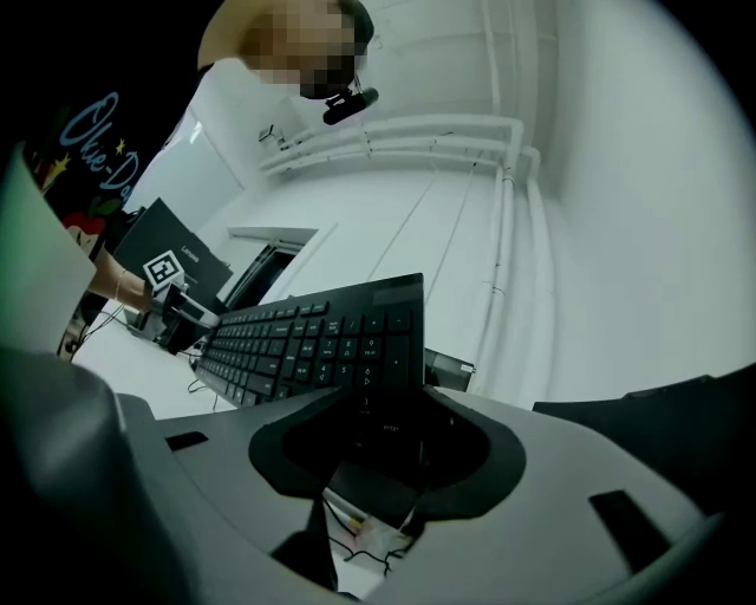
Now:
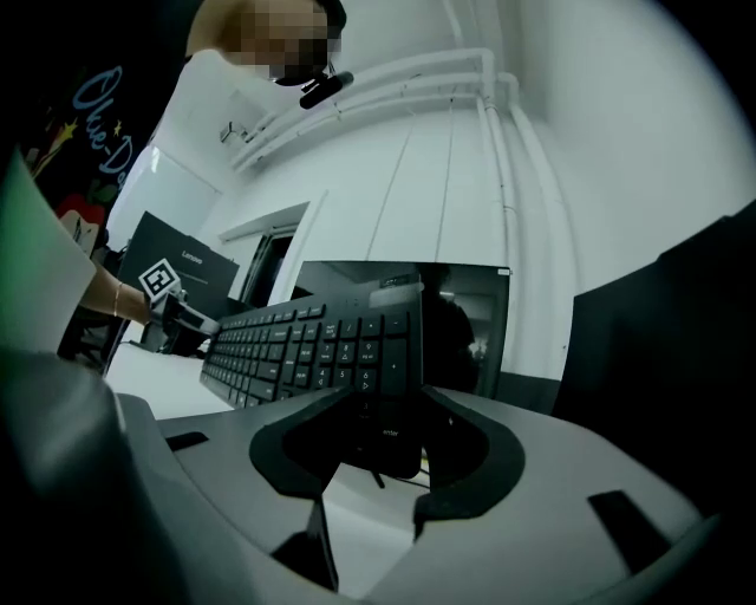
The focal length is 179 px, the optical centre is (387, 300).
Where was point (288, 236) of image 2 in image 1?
[291, 254]
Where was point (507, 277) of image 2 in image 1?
[470, 371]
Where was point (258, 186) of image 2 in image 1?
[279, 194]
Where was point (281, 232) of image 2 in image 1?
[285, 247]
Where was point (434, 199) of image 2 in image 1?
[431, 261]
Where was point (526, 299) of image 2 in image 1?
[493, 384]
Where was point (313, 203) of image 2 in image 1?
[321, 232]
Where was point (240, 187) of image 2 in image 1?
[262, 190]
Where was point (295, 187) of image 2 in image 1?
[311, 209]
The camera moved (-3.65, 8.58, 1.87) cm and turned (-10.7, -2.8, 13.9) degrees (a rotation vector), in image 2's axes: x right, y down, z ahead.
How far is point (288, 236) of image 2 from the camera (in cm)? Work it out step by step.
Match in image 1: (291, 254)
Lens distortion: too large to triangulate
Depth: about 138.1 cm
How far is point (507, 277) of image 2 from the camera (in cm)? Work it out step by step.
Match in image 1: (470, 371)
Lens distortion: too large to triangulate
Depth: about 31.7 cm
